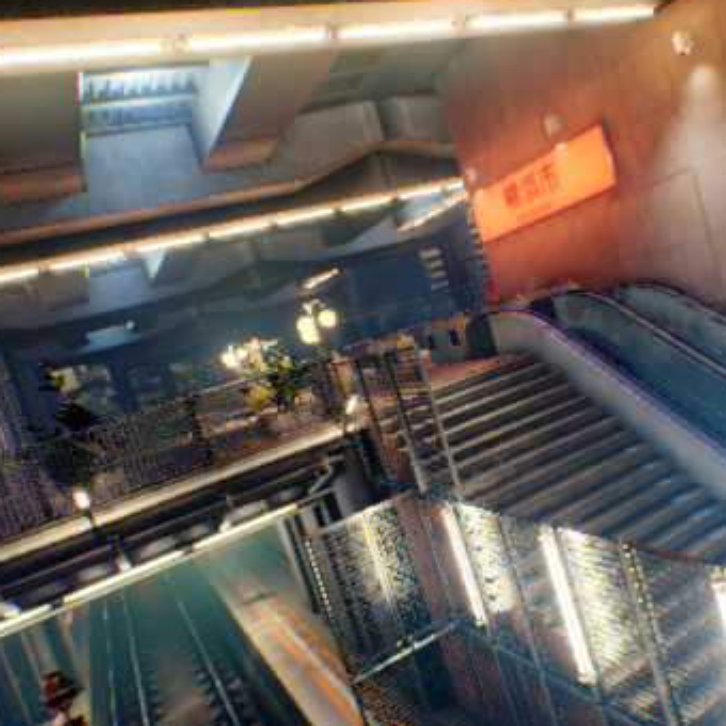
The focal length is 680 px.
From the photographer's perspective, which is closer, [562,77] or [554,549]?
[554,549]

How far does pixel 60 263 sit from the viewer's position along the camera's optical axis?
22964 mm

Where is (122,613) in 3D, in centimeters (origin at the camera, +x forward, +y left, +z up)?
(3192, 1029, -1113)

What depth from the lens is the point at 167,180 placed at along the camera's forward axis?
21934 mm

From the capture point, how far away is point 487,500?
1094 cm

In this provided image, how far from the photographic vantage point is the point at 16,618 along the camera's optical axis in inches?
510

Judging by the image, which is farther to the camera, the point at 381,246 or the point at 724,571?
the point at 381,246

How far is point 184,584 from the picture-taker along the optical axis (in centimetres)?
3373

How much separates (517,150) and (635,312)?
25.1 ft

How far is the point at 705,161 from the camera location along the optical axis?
14.0 metres

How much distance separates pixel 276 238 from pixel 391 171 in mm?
20695

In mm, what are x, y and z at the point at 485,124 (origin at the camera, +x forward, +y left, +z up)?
(20903, -3904, 7329)

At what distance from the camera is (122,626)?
30.2 m

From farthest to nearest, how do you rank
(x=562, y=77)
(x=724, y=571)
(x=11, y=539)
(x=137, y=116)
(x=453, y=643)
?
(x=137, y=116)
(x=562, y=77)
(x=453, y=643)
(x=11, y=539)
(x=724, y=571)

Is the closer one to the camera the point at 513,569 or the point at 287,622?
the point at 513,569

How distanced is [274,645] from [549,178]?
15.3 m

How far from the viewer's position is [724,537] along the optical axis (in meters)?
9.95

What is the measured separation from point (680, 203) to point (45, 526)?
46.4ft

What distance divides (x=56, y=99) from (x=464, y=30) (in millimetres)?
8273

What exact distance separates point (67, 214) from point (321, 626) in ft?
45.2

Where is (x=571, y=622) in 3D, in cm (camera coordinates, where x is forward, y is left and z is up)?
(779, -251, -310)

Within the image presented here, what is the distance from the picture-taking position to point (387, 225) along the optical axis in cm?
4840

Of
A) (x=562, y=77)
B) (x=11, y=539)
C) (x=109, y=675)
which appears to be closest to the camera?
(x=11, y=539)
